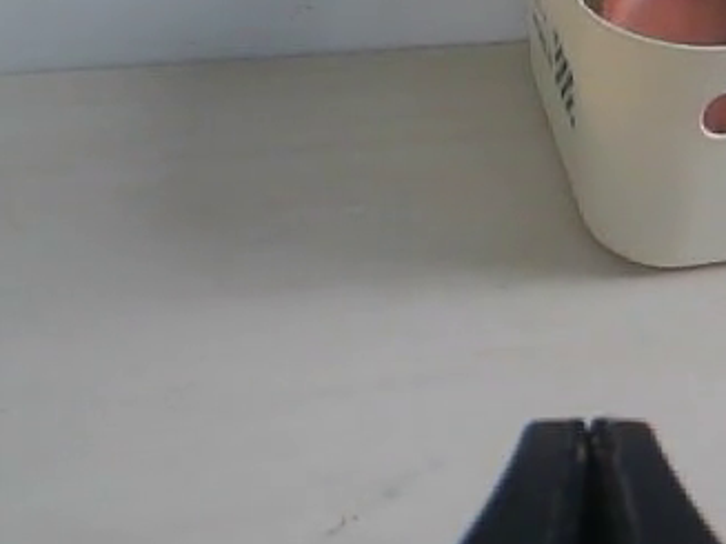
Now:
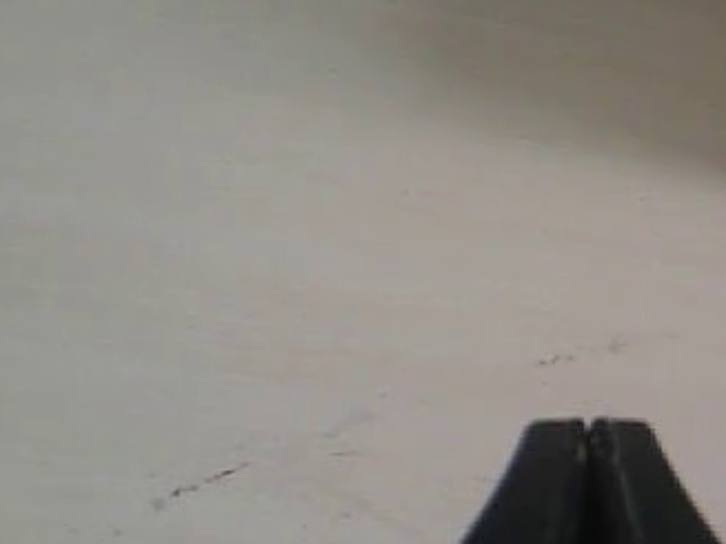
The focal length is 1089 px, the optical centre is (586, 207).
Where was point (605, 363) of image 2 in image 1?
[385, 511]
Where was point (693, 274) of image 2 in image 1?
[449, 392]
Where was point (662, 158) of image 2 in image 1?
[405, 273]
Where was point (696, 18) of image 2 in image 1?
[412, 100]
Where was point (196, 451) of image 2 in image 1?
out of view
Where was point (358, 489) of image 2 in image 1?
out of view
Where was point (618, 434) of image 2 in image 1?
on the gripper
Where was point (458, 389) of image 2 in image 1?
out of view
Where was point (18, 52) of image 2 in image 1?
out of view
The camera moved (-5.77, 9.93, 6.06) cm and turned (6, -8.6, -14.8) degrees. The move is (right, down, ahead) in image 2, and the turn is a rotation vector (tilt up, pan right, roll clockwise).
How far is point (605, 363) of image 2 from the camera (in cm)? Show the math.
In image 1: (385, 511)
Lens distortion: small
Without the rotation = (385, 511) rotated by (-6, 8.6, 14.8) degrees = (459, 587)
Disparity in y = 587 - 363 = 224 px
Pixels from centre = 587 - 207 = 380 px
Depth = (focal length * move down - pixels from centre * move ahead) / disparity = (1089 * 9.93 - 380 * 6.06) / 224 = (10813.77 - 2302.8) / 224 = 8510.97 / 224 = 38.0 cm
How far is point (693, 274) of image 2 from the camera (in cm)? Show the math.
In image 1: (449, 392)
Lens distortion: small
Without the rotation = (449, 392) rotated by (-6, 8.6, 14.8) degrees = (552, 487)
Disparity in y = 487 - 274 = 213 px
Pixels from centre = 487 - 207 = 280 px
Depth = (focal length * move down - pixels from centre * move ahead) / disparity = (1089 * 9.93 - 280 * 6.06) / 213 = (10813.77 - 1696.8) / 213 = 9116.97 / 213 = 42.8 cm
